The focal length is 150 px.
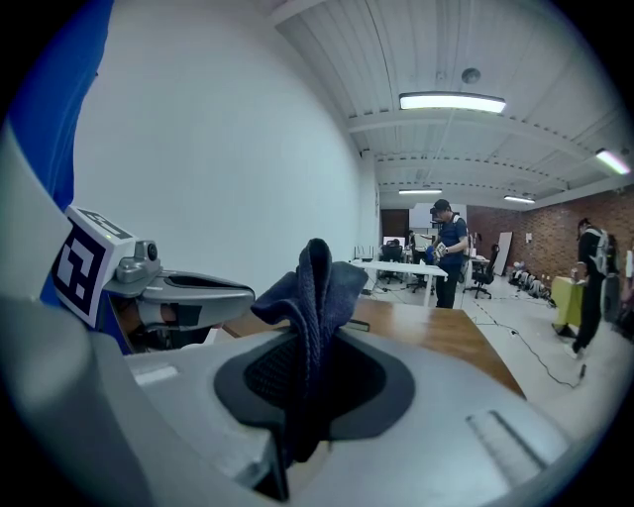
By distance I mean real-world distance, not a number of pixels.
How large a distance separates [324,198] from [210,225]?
3.333 ft

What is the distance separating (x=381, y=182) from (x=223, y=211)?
15.014 feet

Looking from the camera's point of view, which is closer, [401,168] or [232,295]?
[232,295]

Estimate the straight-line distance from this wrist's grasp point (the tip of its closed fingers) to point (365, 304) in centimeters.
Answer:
73.8

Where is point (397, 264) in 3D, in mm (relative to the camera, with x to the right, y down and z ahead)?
(1087, 180, 1887)

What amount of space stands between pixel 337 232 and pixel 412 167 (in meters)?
2.641

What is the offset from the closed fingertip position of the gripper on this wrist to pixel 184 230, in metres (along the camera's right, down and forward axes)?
(-0.453, -0.127, 0.306)

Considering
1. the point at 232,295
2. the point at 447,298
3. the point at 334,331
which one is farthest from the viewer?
the point at 447,298

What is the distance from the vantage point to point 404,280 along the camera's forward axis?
3477 millimetres

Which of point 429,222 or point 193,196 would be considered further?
point 429,222

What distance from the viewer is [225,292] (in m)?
0.126

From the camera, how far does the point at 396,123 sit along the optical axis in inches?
58.46

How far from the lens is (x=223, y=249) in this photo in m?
0.554

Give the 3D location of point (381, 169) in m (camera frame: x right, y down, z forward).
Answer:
(1.503, -1.927, 3.094)

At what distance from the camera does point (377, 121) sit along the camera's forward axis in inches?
61.11

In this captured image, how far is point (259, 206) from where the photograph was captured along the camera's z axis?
0.698 meters

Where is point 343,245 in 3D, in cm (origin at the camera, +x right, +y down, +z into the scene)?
(31.2, -8.2, 181.7)

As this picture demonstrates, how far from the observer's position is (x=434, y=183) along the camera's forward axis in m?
3.379

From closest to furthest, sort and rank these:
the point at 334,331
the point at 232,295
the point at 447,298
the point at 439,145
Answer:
the point at 334,331
the point at 232,295
the point at 447,298
the point at 439,145

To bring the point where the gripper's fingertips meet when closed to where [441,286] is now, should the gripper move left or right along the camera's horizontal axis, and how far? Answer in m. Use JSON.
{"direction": "right", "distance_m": 1.565}

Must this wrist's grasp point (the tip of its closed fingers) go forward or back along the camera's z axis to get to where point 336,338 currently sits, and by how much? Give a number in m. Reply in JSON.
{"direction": "back", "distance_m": 0.020}

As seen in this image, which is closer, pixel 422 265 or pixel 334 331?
pixel 334 331

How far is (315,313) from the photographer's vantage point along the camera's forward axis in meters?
0.093

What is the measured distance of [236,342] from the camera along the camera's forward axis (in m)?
0.070

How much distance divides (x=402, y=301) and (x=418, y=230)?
3.325 metres

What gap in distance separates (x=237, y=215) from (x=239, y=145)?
1.073ft

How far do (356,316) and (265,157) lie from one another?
2.992 feet
